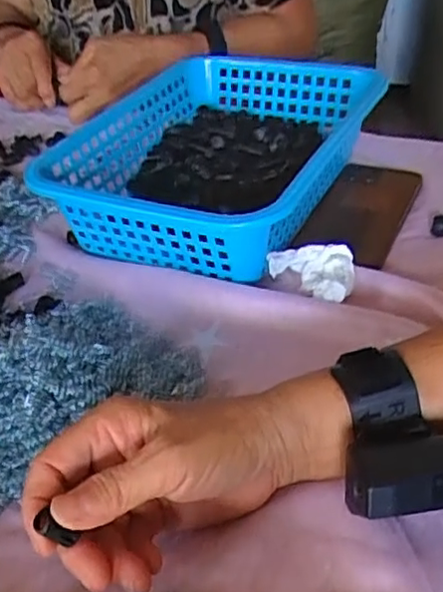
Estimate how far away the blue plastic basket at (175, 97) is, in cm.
54.3
